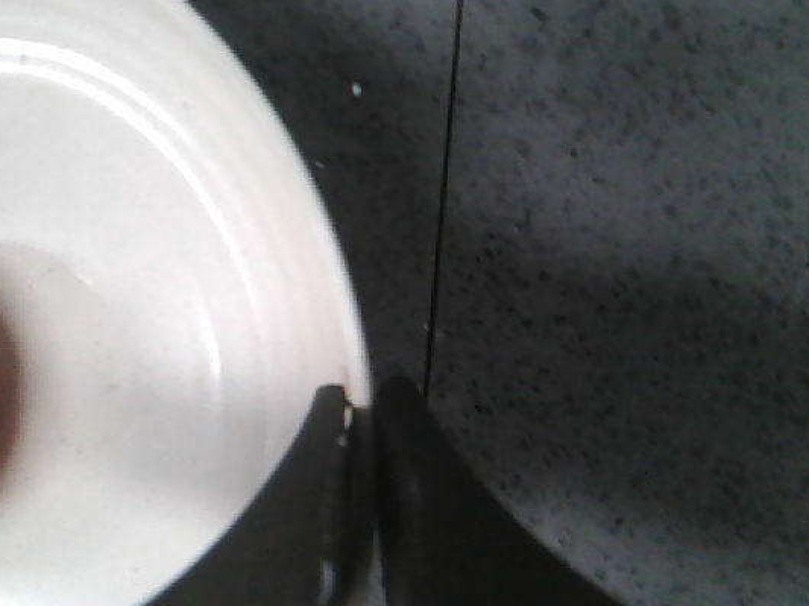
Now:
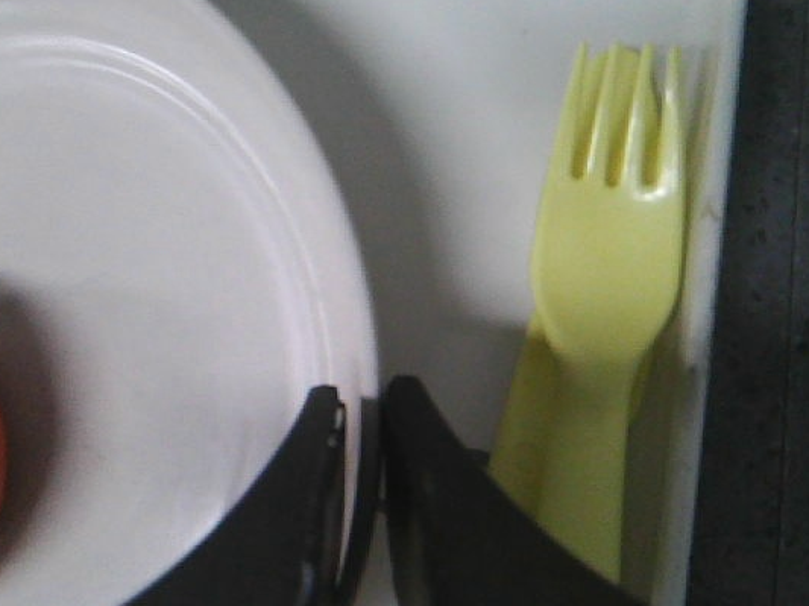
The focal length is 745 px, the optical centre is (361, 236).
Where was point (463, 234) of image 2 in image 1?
out of view
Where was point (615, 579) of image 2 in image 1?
on the gripper
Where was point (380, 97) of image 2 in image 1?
out of view
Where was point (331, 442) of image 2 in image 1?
on the gripper
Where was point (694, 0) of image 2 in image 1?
out of view
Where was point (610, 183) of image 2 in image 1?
out of view
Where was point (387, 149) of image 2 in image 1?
out of view
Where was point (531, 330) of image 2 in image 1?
out of view
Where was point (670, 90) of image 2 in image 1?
out of view
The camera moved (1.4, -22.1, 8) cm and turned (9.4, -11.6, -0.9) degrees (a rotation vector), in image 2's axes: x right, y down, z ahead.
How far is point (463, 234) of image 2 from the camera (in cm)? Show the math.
Match in image 1: out of view, so can't triangulate
Depth by eye ≈ 15.1 cm
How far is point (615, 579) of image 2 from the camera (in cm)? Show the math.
Match in image 1: it moves with the camera, so can't triangulate
Depth by eye ≈ 6.5 cm
